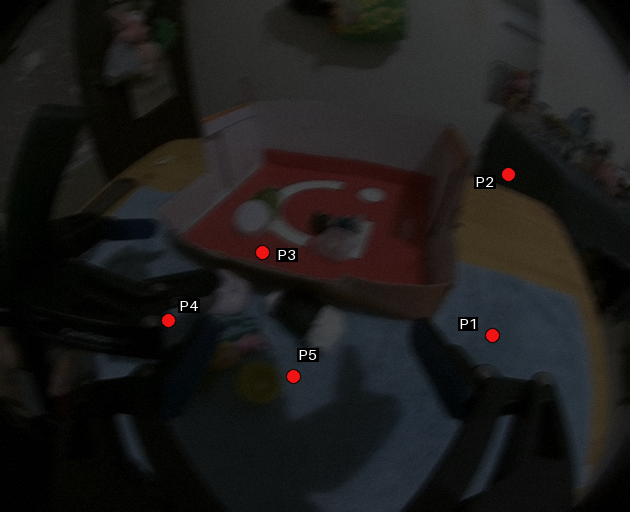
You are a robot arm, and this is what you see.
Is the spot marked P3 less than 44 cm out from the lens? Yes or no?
yes

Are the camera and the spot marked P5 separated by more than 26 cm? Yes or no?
no

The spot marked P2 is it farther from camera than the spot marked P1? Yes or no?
yes

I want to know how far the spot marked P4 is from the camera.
~18.4 cm

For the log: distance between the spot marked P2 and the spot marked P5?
~115.2 cm

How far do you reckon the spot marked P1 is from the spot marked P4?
~29.0 cm

